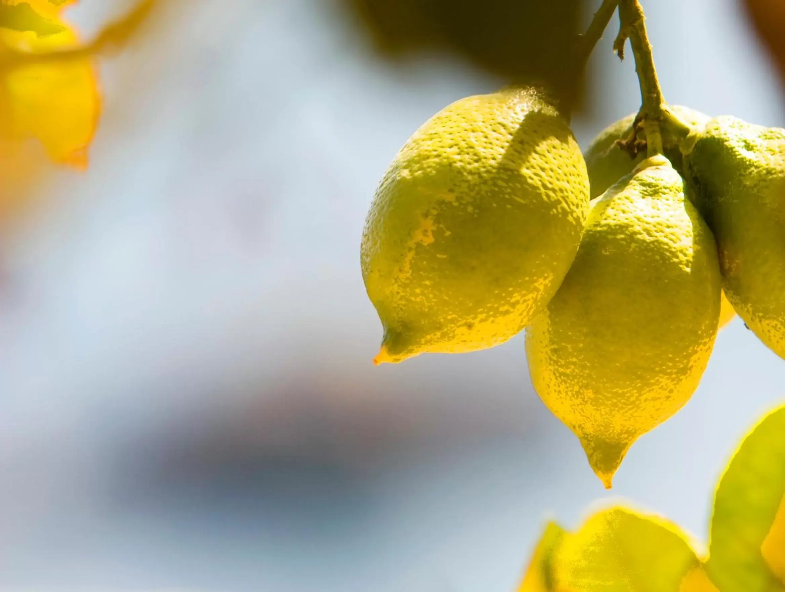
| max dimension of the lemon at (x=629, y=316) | 8 centimetres |
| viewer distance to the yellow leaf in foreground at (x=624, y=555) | 28 centimetres |
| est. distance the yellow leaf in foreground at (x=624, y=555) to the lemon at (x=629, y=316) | 11 centimetres |
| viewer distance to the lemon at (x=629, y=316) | 21 centimetres |
